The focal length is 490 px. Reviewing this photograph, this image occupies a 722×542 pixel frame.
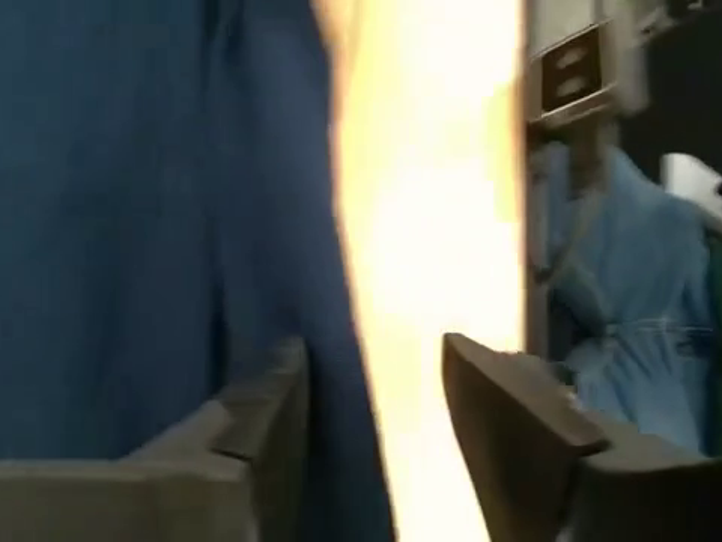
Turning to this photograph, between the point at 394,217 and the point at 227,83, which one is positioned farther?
the point at 394,217

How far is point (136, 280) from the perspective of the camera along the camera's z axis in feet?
0.435

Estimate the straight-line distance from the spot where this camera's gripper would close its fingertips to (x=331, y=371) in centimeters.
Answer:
1.3

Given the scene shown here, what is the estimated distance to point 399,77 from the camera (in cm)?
22.3

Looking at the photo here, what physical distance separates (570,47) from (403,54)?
0.322ft

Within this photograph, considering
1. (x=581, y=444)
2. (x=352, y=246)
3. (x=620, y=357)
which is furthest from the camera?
(x=620, y=357)

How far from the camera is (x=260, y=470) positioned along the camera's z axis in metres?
0.063

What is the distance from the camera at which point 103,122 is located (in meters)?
0.138

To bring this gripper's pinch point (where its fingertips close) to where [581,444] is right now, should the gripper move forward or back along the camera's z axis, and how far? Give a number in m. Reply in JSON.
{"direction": "back", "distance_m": 0.049}

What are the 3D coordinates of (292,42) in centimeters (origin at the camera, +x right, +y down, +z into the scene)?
(-2.3, -7.6, 16.2)

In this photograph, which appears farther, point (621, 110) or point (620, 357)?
point (620, 357)

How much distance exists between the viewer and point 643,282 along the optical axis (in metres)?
0.710

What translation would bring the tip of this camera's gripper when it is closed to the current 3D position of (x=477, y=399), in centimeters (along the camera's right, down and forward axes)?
(1.7, 0.2, -2.4)

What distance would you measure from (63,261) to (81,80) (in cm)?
5.4

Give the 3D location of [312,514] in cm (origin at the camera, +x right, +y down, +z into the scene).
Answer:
(-1.1, 5.4, 10.6)

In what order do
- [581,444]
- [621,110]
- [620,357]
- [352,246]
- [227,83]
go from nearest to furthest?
[581,444] → [227,83] → [352,246] → [621,110] → [620,357]

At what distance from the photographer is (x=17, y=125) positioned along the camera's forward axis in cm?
12.5

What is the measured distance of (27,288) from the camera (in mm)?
119

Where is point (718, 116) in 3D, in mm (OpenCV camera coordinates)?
(1130, -489, 1617)

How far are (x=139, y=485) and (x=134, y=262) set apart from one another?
0.366 feet

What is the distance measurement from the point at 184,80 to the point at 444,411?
0.155 metres

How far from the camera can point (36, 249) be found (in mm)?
121

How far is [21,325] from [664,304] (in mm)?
794

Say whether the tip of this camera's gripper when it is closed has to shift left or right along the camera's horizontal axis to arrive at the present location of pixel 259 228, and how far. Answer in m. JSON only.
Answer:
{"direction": "left", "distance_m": 0.032}

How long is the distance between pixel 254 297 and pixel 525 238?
17.0cm

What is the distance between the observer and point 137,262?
13.4 centimetres

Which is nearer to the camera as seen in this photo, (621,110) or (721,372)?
(621,110)
